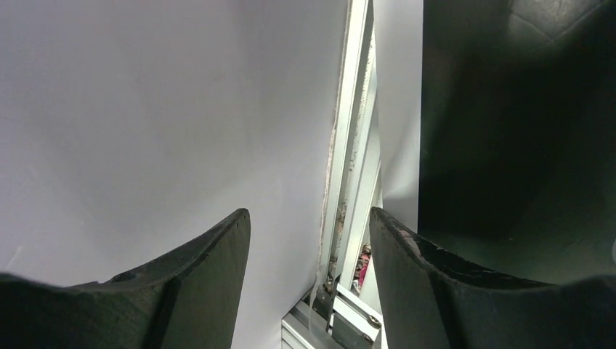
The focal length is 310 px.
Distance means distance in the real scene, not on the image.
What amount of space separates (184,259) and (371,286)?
5.91 inches

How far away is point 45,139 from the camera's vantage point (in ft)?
0.293

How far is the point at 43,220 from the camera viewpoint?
0.099 meters

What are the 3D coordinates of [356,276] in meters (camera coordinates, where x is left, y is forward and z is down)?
(-0.031, 0.224, 0.072)

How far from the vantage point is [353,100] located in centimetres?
18.1

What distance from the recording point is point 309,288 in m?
0.316

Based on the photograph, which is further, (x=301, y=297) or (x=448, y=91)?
(x=301, y=297)

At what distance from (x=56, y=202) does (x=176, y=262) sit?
50 millimetres

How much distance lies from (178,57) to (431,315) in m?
0.110

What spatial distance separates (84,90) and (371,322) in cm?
21.7

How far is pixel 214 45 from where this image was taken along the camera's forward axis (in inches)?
4.60

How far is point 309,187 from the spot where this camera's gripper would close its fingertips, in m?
0.075

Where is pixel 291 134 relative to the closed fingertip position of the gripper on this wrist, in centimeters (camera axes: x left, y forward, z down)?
(1.0, 2.9, -4.2)

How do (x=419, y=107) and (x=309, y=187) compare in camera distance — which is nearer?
(x=419, y=107)

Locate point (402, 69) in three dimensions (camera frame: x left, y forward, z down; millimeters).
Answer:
(-33, 115, -39)

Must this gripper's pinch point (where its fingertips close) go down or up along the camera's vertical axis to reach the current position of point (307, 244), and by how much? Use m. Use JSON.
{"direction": "down", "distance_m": 0.040}

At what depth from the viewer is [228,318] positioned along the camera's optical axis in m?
0.108

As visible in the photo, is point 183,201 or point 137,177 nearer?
point 137,177

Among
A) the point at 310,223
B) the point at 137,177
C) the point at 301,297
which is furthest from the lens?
the point at 301,297

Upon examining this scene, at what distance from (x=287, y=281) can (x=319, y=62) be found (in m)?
0.189

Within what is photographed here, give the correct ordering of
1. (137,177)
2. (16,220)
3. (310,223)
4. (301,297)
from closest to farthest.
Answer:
(16,220) < (137,177) < (310,223) < (301,297)

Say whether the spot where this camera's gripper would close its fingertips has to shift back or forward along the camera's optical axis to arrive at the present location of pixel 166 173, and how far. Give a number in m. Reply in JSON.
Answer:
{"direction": "back", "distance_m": 0.023}

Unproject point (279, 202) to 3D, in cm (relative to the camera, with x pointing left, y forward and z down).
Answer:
(2.2, 20.3, 1.7)

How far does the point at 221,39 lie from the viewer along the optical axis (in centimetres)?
11.8

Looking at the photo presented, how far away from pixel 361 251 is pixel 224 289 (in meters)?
0.121

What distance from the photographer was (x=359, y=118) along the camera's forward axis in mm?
180

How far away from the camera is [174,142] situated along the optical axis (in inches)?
4.81
